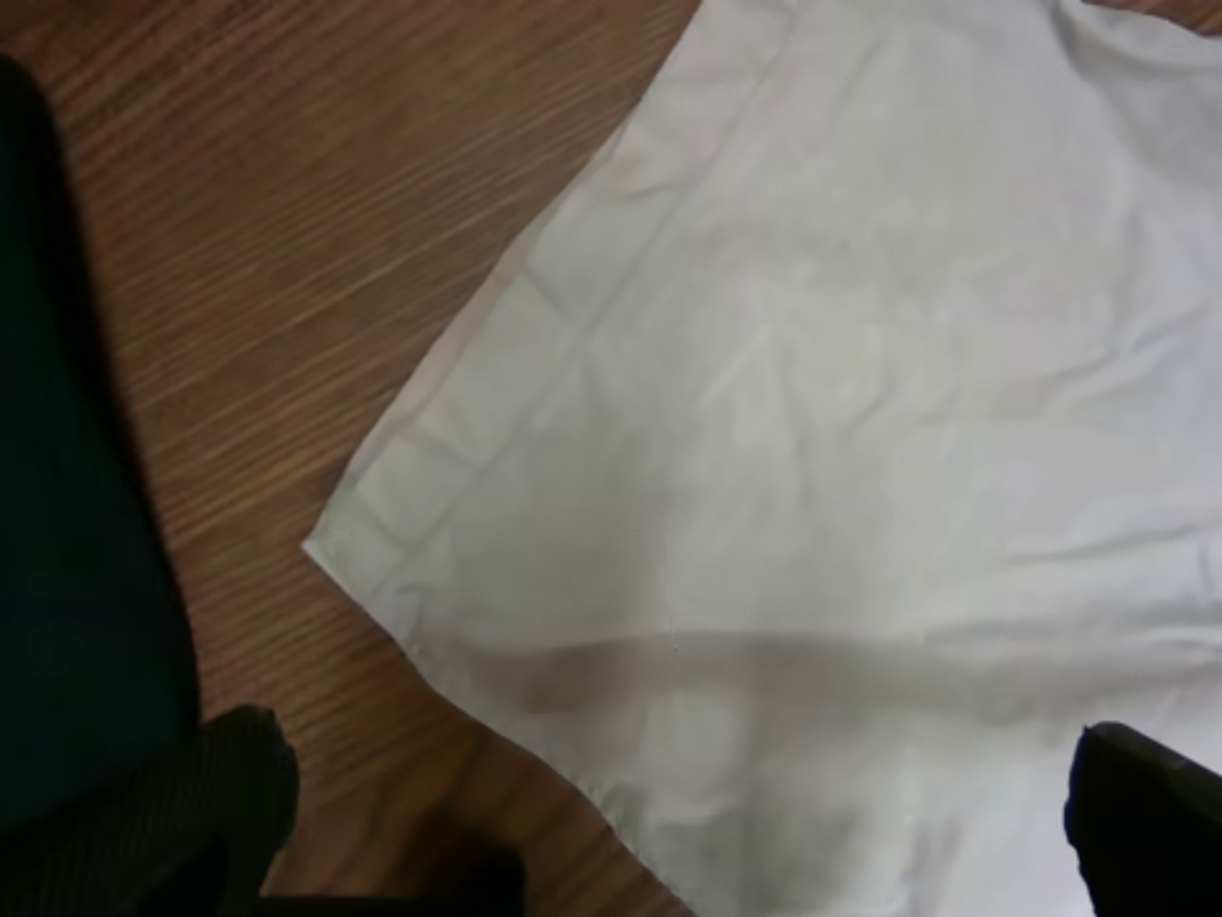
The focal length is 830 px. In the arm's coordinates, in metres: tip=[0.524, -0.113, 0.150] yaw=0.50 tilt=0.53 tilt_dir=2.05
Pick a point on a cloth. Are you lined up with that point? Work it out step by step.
Cloth: pixel (930, 444)
Going straight down, the gripper lands at: (672, 609)
Gap right in the picture ≈ 0.077 m
Gap up in the picture ≈ 0.050 m
Picture right, in the arm's axes = (cos(yaw), sin(yaw)) = (cos(0.50), sin(0.50)) = (0.878, 0.479)
Picture up, in the arm's axes = (-sin(yaw), cos(yaw)) = (-0.479, 0.878)
Move = gap right · picture right + gap up · picture up = 0.077 · (0.878, 0.479) + 0.050 · (-0.479, 0.878) = (0.044, 0.081) m
Target = tip + move = (0.524, -0.113) + (0.044, 0.081) = (0.568, -0.032) m
Length of the move = √(0.044² + 0.081²) = 0.092 m
Lined up (within 0.02 m)? 0.092 ≥ 0.02, so no
